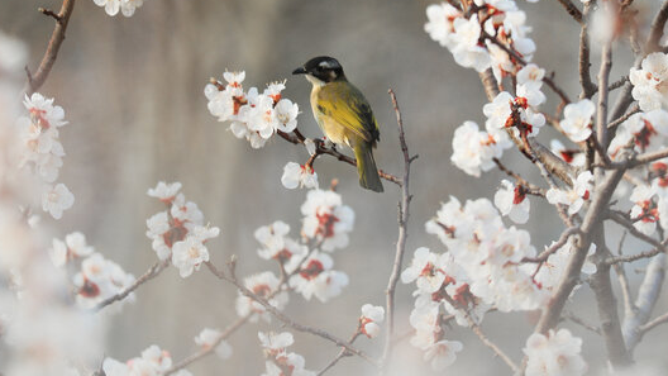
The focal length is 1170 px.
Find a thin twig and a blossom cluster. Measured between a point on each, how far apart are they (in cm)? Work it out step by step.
Thin twig: at (401, 232), depth ≈ 116.1 cm
Blossom cluster: at (46, 151), depth ≈ 120.5 cm
Gap in the image plane ≈ 37.1 cm
Depth gap = 120.5 − 116.1 = 4.4 cm
Straight-line distance = √(gap in the image plane² + depth gap²) = √(37.1² + 4.4²) = 37.4 cm
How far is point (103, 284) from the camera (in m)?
1.425
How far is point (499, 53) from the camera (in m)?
1.273
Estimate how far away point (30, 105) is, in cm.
118.9
